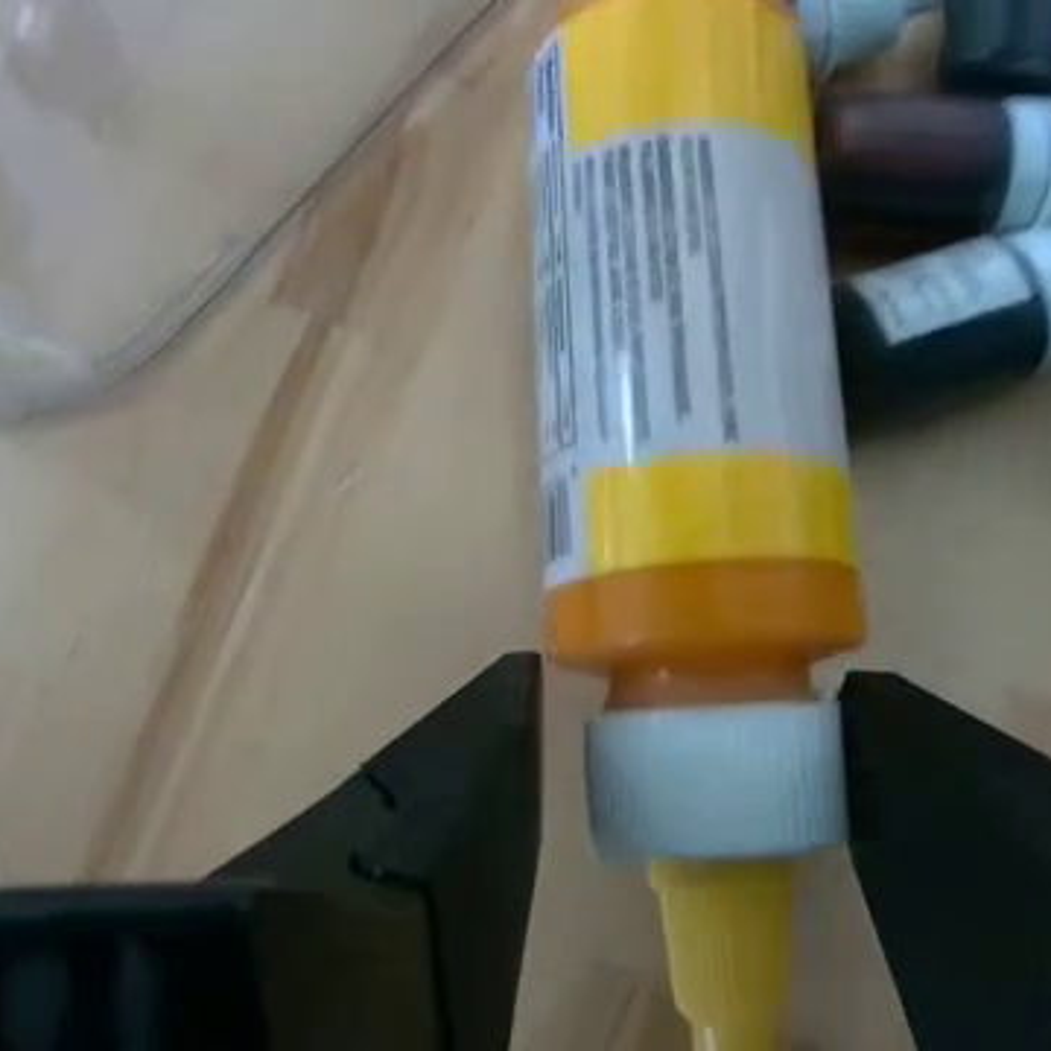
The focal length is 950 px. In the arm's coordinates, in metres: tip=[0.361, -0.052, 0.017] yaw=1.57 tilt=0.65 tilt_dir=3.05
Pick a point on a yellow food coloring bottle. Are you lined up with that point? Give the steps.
Yellow food coloring bottle: at (678, 322)
Spot straight below the gripper: (699, 700)
Error right in the image ≈ -0.005 m
Error up in the image ≈ 0.034 m
Image right, in the arm's axes = (cos(yaw), sin(yaw)) = (cos(1.57), sin(1.57)) = (0.001, 1.000)
Image up, in the arm's axes = (-sin(yaw), cos(yaw)) = (-1.000, 0.001)
Move = error right × image right + error up × image up = -0.005 × (0.001, 1.000) + 0.034 × (-1.000, 0.001) = (-0.034, -0.005) m
Target = tip + move = (0.361, -0.052) + (-0.034, -0.005) = (0.327, -0.057) m
Distance to move = √((-0.034)² + (-0.005)²) = 0.034 m
Lined up (within 0.02 m)? 0.034 ≥ 0.02, so no
